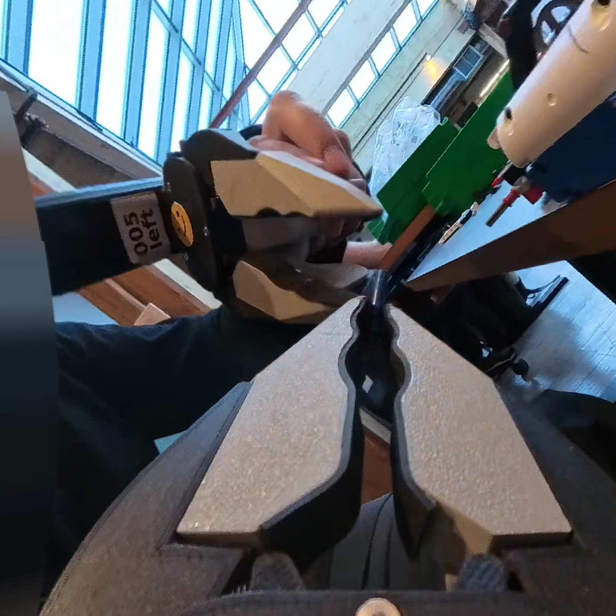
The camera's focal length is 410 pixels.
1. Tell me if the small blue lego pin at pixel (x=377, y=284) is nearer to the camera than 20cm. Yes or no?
yes
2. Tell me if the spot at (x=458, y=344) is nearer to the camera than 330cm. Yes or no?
yes
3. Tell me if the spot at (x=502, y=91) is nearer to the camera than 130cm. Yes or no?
yes
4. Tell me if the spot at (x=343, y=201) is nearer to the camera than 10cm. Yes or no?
no
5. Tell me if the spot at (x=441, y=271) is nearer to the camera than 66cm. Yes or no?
yes
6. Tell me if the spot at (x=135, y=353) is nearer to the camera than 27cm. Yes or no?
no
